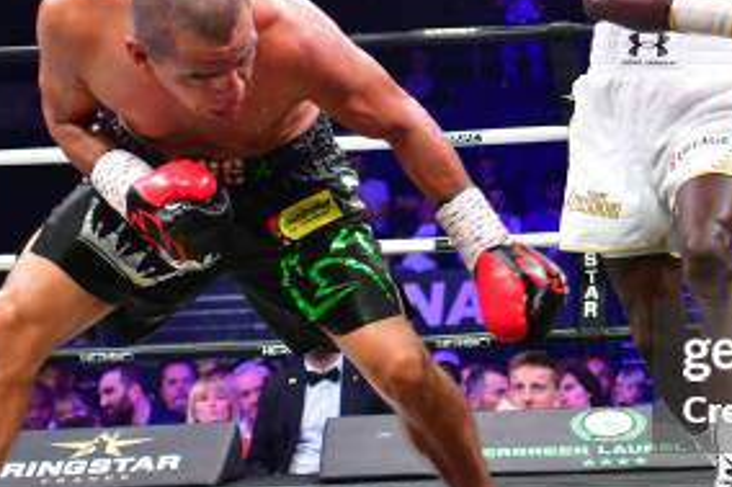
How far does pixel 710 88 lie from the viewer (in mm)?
3049

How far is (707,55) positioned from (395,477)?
139 centimetres

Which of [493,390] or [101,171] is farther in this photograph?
[493,390]

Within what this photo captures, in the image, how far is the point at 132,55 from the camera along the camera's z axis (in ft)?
7.36

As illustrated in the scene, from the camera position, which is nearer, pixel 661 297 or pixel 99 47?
pixel 99 47

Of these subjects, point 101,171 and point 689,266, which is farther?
point 689,266

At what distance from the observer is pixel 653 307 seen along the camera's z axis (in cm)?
327

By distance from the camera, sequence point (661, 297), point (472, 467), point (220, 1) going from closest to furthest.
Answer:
point (220, 1) → point (472, 467) → point (661, 297)

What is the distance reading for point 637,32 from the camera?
3.13 m

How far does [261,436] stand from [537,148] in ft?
15.2

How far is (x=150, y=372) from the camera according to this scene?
680 cm

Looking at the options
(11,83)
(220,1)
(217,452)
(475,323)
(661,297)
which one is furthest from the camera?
(11,83)

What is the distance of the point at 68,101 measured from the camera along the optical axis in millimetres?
2483

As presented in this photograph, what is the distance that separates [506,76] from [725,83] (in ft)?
21.7

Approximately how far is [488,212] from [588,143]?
95 centimetres

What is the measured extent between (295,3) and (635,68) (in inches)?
39.6

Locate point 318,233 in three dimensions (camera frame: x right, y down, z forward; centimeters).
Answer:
(-7, -2, 250)

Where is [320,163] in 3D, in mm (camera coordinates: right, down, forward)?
(-66, -118, 2540)

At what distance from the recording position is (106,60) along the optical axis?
94.3 inches

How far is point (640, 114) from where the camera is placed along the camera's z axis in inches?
124

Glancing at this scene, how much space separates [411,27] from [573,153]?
710 centimetres

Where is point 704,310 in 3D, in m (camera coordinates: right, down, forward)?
(0.57, 0.11, 2.87)

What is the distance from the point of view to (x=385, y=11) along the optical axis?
10355mm
